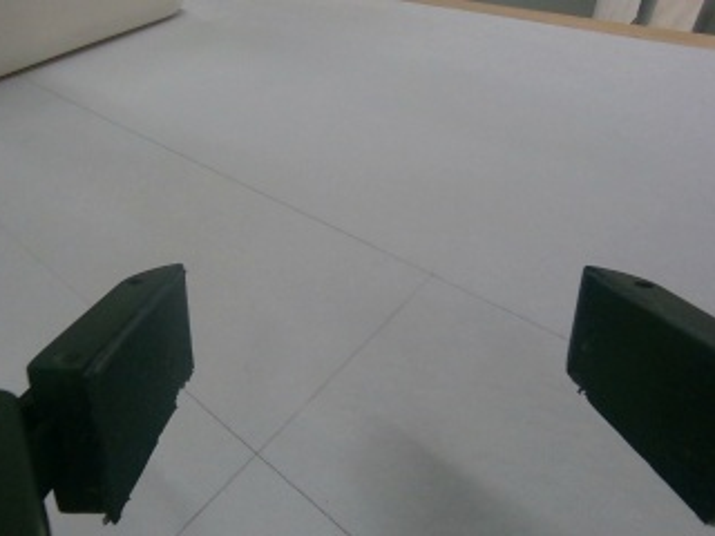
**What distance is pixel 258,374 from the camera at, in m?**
0.157 meters

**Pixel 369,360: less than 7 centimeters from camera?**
No

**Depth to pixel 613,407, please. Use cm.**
9.0 centimeters

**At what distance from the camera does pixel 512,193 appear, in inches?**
8.9 inches

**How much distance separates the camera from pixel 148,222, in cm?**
21.8 centimeters

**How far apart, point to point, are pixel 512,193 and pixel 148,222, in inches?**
6.6 inches

